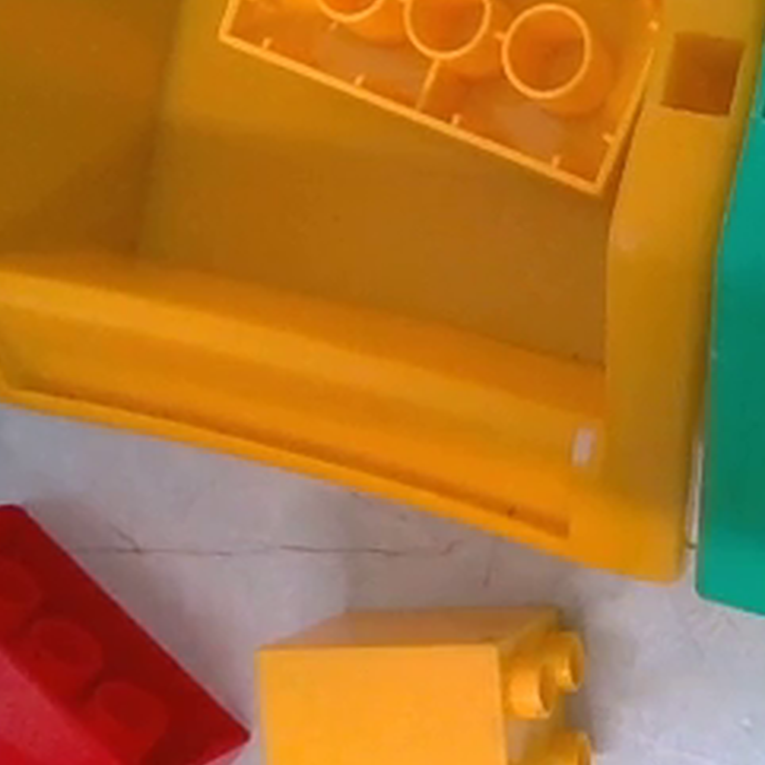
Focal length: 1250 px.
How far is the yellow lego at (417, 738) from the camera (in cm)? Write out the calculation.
Real span ≈ 4.9 cm
Edges: (260, 743), (577, 733)
Span in pixels = √((577 − 260)² + (743 − 733)²) = 317 px
Distance from the camera = focal length × real span ÷ span in pixels = 1250 × 4.9 ÷ 317 = 19.3 cm
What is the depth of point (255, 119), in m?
0.207
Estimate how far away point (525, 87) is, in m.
0.173
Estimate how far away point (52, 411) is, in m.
0.187
